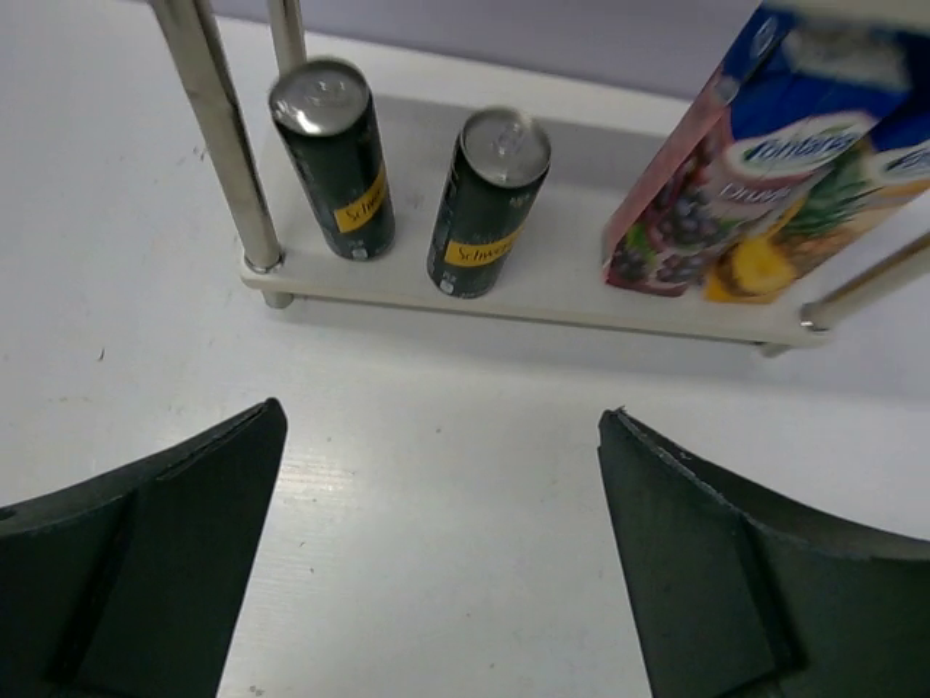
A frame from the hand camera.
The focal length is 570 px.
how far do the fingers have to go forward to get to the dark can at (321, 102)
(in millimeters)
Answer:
roughly 221 millimeters
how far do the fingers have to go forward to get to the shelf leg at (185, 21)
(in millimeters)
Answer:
roughly 178 millimeters
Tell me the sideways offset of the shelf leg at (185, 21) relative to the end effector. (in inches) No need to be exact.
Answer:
left: 5 inches
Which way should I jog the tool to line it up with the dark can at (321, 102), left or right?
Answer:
left
